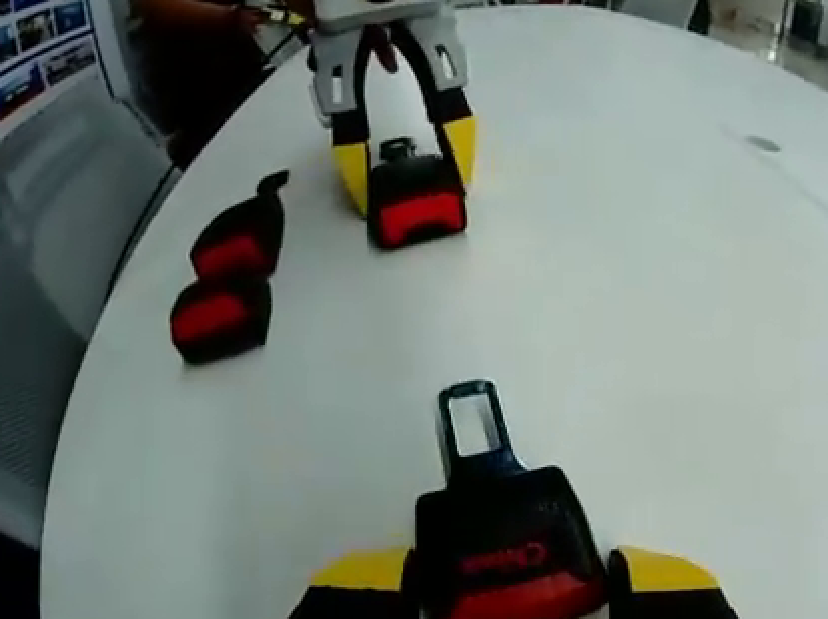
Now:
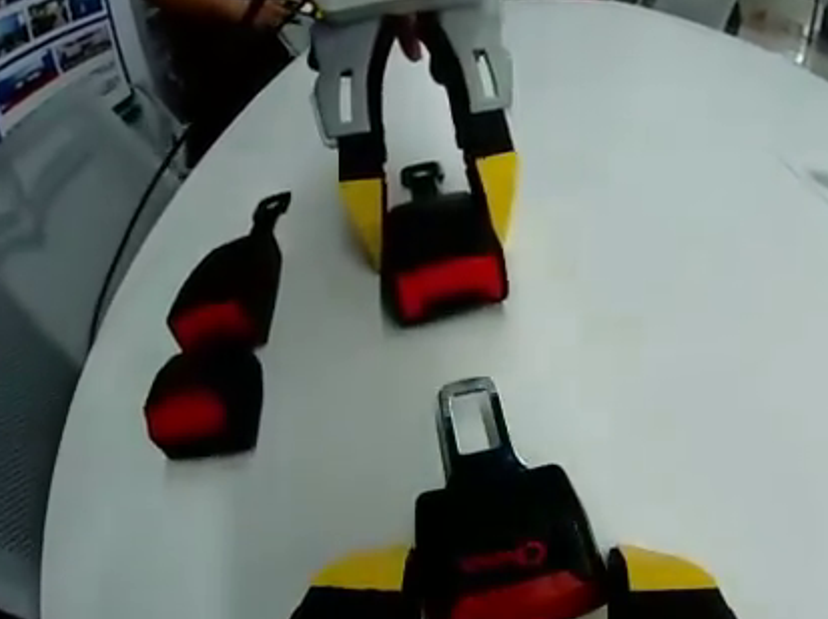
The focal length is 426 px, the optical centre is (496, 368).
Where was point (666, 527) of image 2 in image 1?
[604, 379]
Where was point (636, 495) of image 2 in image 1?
[577, 356]
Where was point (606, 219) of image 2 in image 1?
[555, 175]
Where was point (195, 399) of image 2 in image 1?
[215, 304]
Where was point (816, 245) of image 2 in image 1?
[747, 192]
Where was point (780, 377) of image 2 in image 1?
[704, 279]
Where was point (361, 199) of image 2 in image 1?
[350, 160]
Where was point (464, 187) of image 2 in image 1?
[434, 151]
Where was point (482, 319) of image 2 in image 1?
[451, 245]
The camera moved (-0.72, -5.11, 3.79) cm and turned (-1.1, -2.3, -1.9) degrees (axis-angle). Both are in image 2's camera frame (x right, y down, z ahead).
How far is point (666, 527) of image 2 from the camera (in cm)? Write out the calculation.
In image 1: (604, 379)
Lens distortion: too large to triangulate
Depth by eye ≈ 12.9 cm
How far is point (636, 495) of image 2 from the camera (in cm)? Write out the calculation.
In image 1: (577, 356)
Lens distortion: too large to triangulate
Depth by eye ≈ 13.7 cm
